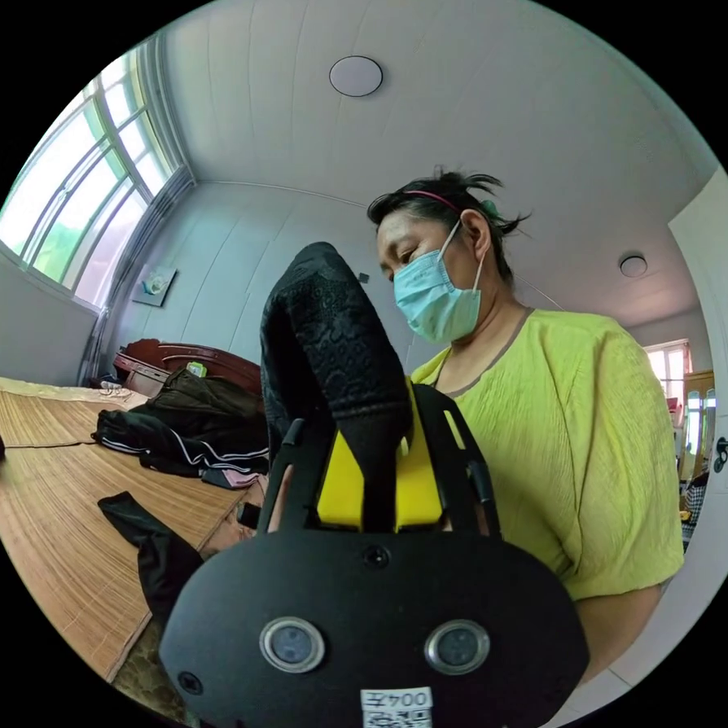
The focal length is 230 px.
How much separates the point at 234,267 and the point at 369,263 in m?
1.44

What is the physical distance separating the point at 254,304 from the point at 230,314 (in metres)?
0.26

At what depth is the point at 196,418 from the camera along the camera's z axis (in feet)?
3.16

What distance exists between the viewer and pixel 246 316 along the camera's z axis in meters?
2.10

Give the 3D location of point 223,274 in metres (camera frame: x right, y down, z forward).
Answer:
(-1.494, -0.968, 2.098)

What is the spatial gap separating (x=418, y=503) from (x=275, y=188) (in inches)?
129.82

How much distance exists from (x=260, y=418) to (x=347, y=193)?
101.90 inches

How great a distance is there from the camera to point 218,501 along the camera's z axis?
2.162 ft

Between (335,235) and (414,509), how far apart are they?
2716 millimetres

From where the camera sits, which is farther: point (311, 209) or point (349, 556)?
point (311, 209)

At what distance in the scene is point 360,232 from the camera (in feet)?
7.78

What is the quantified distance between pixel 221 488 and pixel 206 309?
195.8 centimetres

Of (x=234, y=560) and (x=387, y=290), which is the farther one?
(x=387, y=290)

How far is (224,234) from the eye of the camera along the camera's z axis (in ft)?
6.97

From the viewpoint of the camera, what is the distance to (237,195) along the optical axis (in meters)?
2.17

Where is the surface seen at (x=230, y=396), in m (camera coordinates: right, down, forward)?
(-0.746, 0.173, 1.148)

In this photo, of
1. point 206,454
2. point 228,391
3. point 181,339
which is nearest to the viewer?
point 206,454

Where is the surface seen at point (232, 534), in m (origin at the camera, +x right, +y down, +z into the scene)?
(-0.438, 0.541, 0.546)

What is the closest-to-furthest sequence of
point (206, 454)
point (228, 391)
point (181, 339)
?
point (206, 454) < point (228, 391) < point (181, 339)

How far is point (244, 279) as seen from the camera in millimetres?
2131

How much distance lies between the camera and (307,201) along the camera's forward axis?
7.547ft

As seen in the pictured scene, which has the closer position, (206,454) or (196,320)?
(206,454)

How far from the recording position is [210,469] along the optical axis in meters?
0.85
